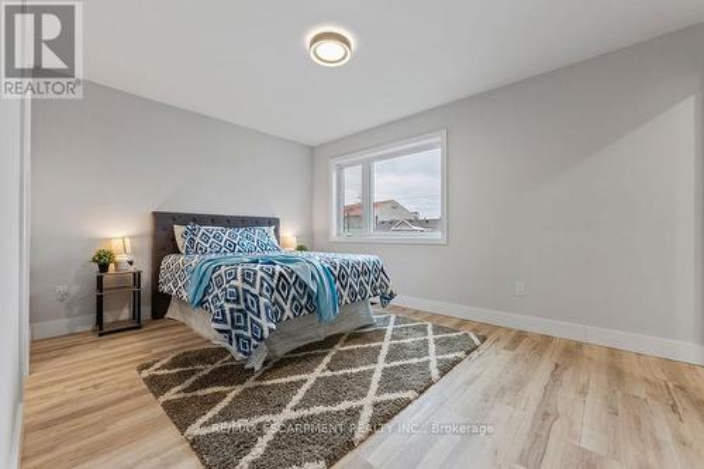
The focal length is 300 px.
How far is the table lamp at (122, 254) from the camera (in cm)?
287.4
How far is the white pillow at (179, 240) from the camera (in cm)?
323.4
